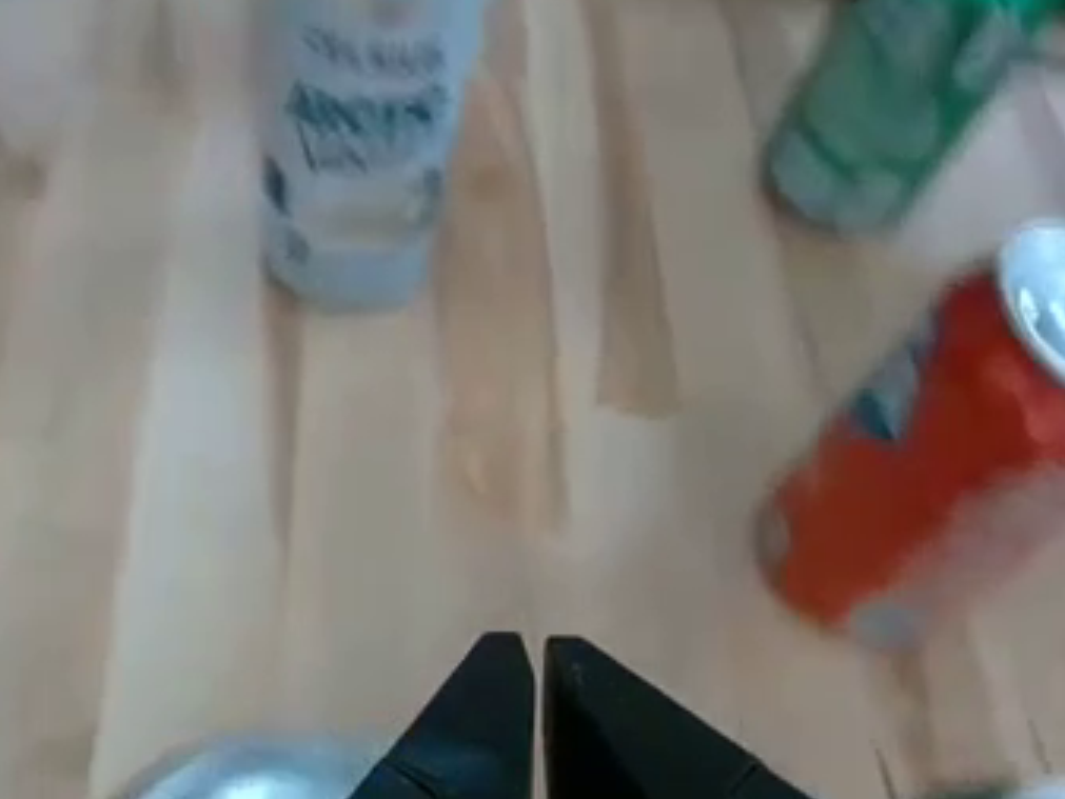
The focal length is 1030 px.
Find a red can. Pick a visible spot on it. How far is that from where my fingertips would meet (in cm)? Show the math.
Where the fingertips would meet: pixel (560, 687), depth ≈ 10.9 cm
Red can: pixel (1009, 421), depth ≈ 22.9 cm
Forward = object depth - fingertip depth = 22.9 - 10.9 = 12.0 cm
Right of the fingertips ≈ 11.2 cm
Down from the fingertips ≈ -3.9 cm
Distance = √(forward² + right² + down²) = √(12.0² + 11.2² + (-3.9)²) = 16.9 cm
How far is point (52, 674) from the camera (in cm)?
26.8
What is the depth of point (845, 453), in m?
0.279
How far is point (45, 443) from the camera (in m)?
0.301
